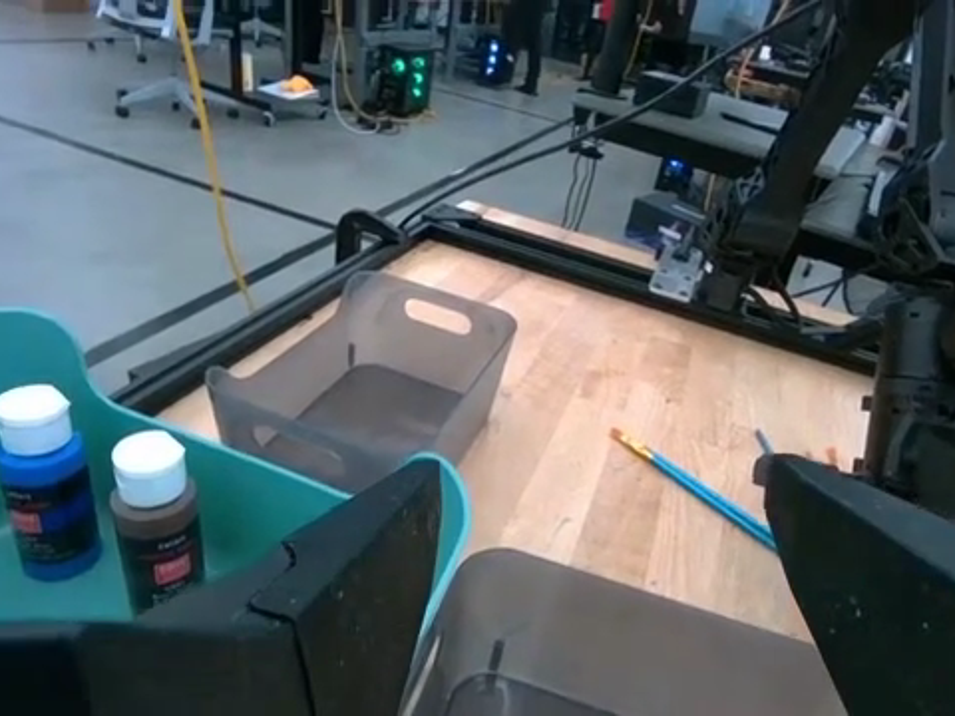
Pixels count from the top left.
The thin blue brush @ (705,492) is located 0.393 meters from the end effector's fingertips.
